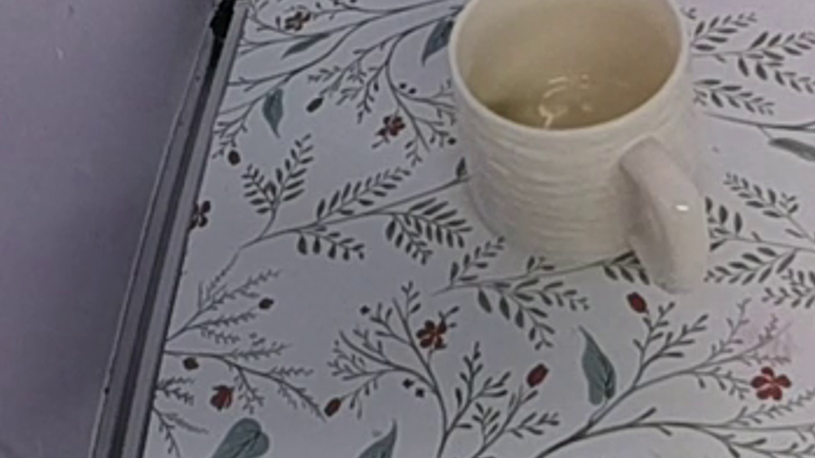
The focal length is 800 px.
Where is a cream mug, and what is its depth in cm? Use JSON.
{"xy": [570, 54], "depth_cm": 33.9}
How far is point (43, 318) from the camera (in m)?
0.360
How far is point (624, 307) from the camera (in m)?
0.314
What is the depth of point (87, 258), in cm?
39.7
